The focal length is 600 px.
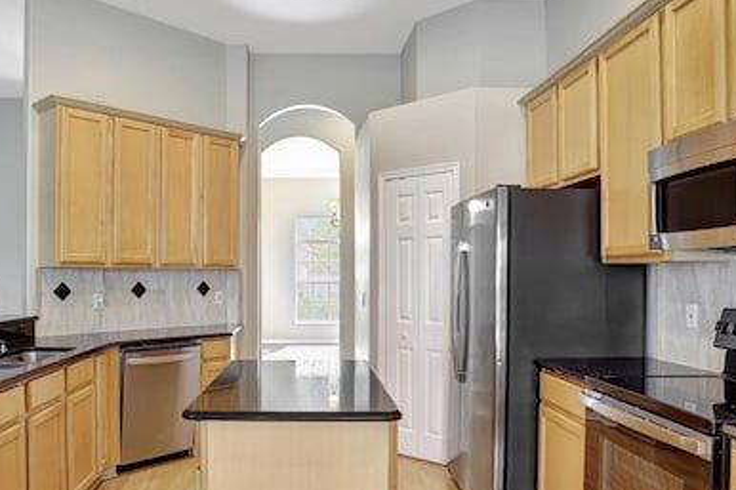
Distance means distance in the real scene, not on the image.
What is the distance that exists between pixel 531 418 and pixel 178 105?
11.4 ft

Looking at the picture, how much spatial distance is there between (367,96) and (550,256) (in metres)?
2.83

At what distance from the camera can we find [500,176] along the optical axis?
4126 mm

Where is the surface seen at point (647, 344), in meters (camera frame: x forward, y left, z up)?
(3.14, -1.38, -0.50)

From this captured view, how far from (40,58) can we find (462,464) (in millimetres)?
3756

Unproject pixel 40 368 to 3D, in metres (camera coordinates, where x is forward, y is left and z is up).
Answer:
(2.66, 1.54, -0.58)

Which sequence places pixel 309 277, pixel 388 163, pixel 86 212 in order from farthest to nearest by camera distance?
pixel 309 277 → pixel 388 163 → pixel 86 212

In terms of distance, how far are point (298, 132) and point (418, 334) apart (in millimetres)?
3009

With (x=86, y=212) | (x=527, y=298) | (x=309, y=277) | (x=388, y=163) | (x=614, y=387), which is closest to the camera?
(x=614, y=387)

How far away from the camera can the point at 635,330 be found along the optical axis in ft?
10.3

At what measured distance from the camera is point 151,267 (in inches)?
164

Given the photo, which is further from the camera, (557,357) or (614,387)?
(557,357)

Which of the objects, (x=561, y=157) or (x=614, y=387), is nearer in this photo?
(x=614, y=387)

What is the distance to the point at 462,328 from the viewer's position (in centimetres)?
348

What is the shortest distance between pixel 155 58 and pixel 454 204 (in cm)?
257

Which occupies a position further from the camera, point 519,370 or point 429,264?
point 429,264

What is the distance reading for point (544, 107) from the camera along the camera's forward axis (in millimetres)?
3773

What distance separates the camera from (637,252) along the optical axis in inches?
108

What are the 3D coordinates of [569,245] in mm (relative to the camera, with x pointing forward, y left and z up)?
(3125, -991, -5)

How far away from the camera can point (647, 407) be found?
208cm

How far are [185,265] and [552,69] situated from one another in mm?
2966

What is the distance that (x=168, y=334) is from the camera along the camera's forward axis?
406cm

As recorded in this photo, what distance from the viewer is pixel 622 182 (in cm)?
288
